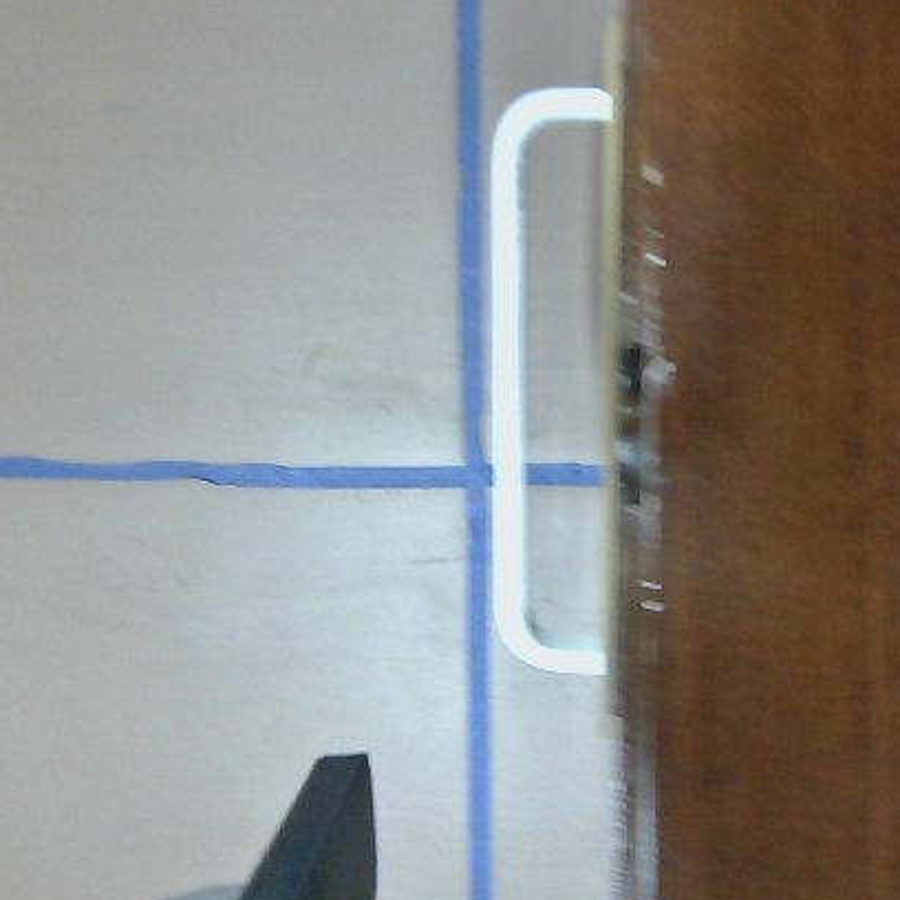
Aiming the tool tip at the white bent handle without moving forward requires four centimetres to the left and fifteen centimetres up.
